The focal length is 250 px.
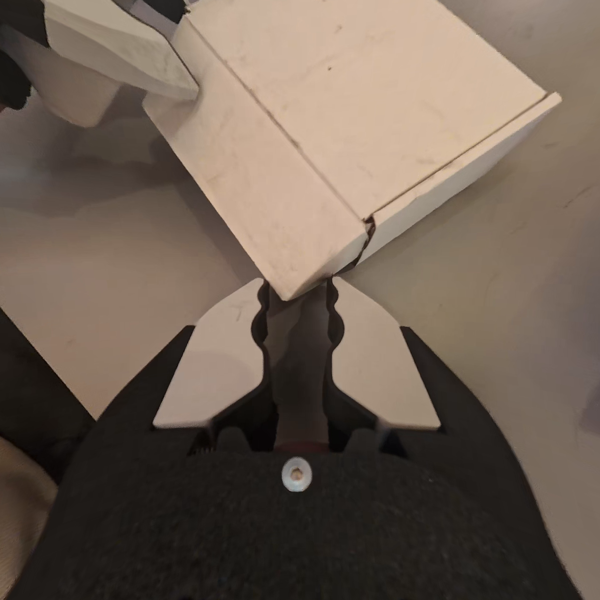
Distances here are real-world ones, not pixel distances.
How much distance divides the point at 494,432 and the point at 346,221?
8.5cm

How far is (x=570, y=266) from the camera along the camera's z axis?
0.498 ft

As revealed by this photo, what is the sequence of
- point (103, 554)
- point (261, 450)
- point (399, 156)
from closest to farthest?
point (103, 554) → point (399, 156) → point (261, 450)

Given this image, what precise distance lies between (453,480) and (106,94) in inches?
7.59

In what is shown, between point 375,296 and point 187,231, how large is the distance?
0.127 m

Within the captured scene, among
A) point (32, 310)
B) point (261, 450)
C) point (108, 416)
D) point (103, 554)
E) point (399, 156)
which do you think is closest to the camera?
point (103, 554)

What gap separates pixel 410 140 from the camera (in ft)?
0.360

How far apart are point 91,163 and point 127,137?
0.030 metres

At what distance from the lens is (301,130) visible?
11.5cm

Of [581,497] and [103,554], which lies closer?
[103,554]

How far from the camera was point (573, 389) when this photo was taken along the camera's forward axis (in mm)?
138

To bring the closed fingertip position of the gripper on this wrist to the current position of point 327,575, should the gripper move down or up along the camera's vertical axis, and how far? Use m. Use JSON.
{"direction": "down", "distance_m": 0.051}

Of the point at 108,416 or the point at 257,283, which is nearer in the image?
the point at 108,416

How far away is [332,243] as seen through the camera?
110mm

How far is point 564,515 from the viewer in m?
0.125

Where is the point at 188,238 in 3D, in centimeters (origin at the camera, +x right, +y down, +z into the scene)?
(-7.2, -4.0, 16.4)

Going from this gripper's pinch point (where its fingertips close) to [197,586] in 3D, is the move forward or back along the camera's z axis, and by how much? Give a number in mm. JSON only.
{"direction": "back", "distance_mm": 106}

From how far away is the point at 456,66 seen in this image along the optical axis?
0.115 m

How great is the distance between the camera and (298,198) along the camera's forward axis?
11.4 cm

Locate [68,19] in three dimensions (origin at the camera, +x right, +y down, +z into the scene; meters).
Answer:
(-0.082, -0.099, 0.089)

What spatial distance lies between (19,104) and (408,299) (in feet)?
0.730

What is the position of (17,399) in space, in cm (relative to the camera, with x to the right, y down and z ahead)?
(-24.2, 8.5, 21.5)

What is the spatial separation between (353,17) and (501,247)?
148mm

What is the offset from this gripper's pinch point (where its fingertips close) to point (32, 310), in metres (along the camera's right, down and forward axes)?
(-0.165, 0.016, 0.013)

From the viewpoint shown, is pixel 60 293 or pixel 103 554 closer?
pixel 103 554

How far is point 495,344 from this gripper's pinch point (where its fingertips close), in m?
0.118

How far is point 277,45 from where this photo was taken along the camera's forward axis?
0.407 feet
